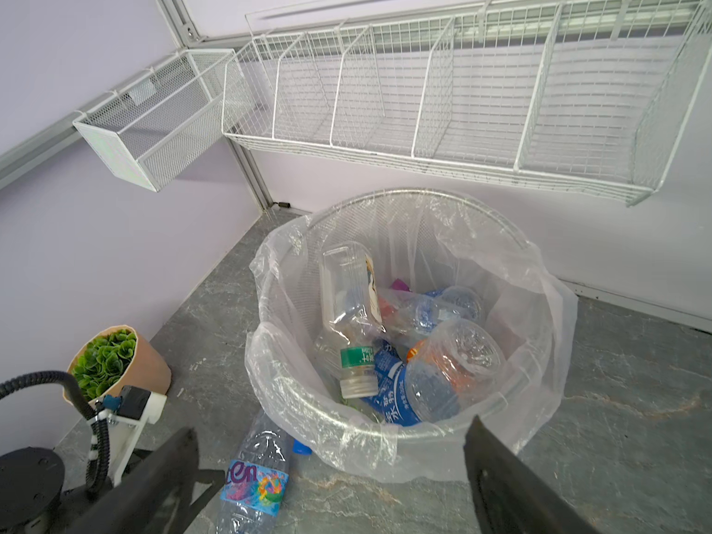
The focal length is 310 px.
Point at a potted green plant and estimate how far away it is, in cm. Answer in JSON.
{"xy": [117, 359], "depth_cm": 54.6}
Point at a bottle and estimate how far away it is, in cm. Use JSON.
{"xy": [253, 490], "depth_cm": 42.8}
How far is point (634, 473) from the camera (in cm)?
38.3
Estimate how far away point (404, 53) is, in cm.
44.7
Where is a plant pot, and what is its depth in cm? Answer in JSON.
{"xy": [148, 373], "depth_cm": 56.0}
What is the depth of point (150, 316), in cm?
73.1
